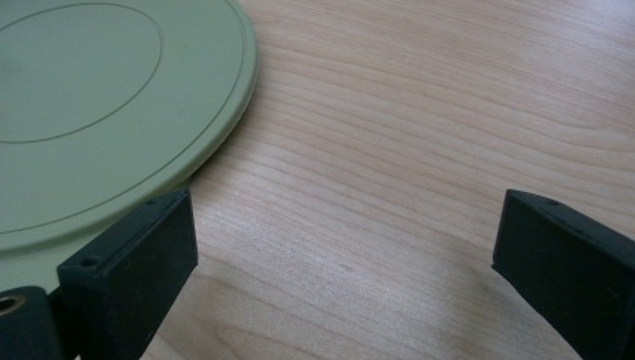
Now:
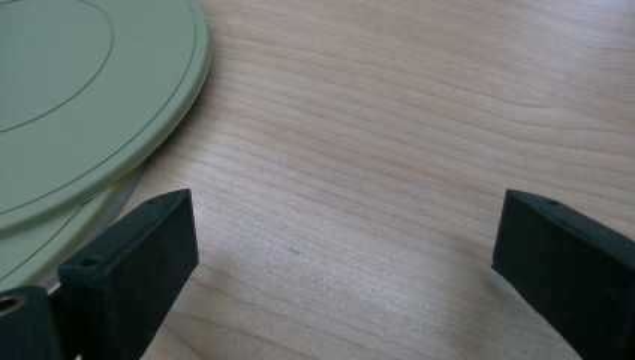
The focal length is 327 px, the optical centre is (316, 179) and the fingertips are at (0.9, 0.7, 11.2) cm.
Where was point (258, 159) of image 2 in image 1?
[306, 172]
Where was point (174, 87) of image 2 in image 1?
[226, 98]
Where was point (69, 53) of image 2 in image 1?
[118, 61]
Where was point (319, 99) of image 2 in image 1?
[365, 113]
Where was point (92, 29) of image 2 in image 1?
[140, 37]
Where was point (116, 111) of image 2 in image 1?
[168, 120]
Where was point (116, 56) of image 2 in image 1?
[165, 64]
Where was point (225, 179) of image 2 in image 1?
[273, 191]
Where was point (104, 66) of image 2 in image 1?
[154, 75]
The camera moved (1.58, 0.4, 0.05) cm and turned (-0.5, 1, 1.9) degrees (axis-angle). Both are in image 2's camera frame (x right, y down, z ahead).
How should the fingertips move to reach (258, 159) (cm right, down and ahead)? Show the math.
Same point in image 1: (306, 172)
Lens distortion: small
With the camera's turn undone = (306, 172) rotated by (0.5, -1, -1.9) degrees = (300, 170)
Disparity in x = 300 - 258 = 42 px
Pixels from centre = 300 - 316 = -16 px
Depth = (focal length * move right - pixels from centre * move ahead) / disparity = (327 * 1.58 - (-16) * 0.05) / 42 = (516.66 - (-0.8)) / 42 = 517.46 / 42 = 12.3 cm
Right of the camera = (x - centre x) * depth / focal length = (258 - 316) * 12.3 / 327 = -2.2 cm
Down from the camera = (y - centre y) * depth / focal length = (159 - 179) * 12.3 / 327 = -0.8 cm
Offset = (right, down, depth) - fingertips = (-2.2, -0.8, 12.3) - (0.9, 0.7, 11.2) = (-3.1, -1.5, 1.1) cm
Between the fingers? maybe
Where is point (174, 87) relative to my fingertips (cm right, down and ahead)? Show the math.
Same point in image 1: (226, 98)
Lens distortion: small
With the camera's turn undone = (226, 98) rotated by (0.5, -1, -1.9) degrees = (217, 98)
Disparity in x = 217 - 174 = 43 px
Pixels from centre = 217 - 316 = -99 px
Depth = (focal length * move right - pixels from centre * move ahead) / disparity = (327 * 1.58 - (-99) * 0.05) / 43 = (516.66 - (-4.95)) / 43 = 521.61 / 43 = 12.1 cm
Right of the camera = (x - centre x) * depth / focal length = (174 - 316) * 12.1 / 327 = -5.3 cm
Down from the camera = (y - centre y) * depth / focal length = (87 - 179) * 12.1 / 327 = -3.4 cm
Offset = (right, down, depth) - fingertips = (-5.3, -3.4, 12.1) - (0.9, 0.7, 11.2) = (-6.2, -4.1, 0.9) cm
Between the fingers? no
